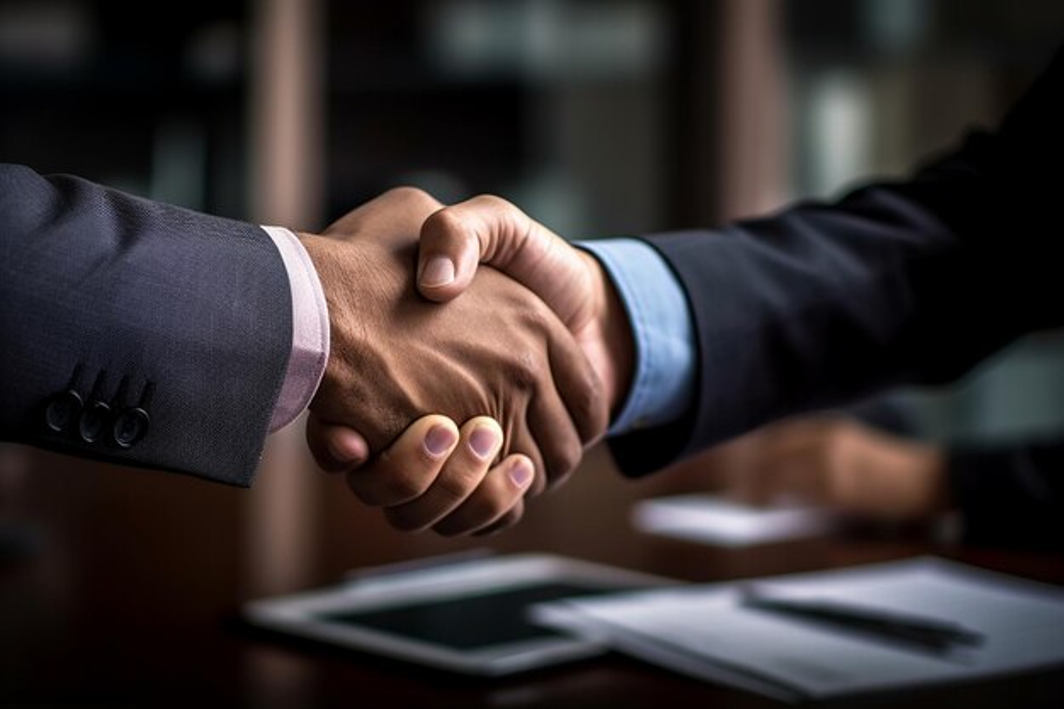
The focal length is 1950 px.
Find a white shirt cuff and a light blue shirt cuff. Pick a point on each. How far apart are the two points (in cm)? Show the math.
White shirt cuff: pixel (301, 330), depth ≈ 64.9 cm
Light blue shirt cuff: pixel (651, 332), depth ≈ 75.0 cm
Gap across the image ≈ 12.3 cm
Depth gap = 75.0 - 64.9 = 10.1 cm
Distance = sqrt(gap across the image^2 + depth gap^2) = sqrt(12.3^2 + 10.1^2) = 15.9 cm
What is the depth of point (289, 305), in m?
0.65
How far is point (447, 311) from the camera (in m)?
0.70
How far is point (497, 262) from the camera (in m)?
0.72
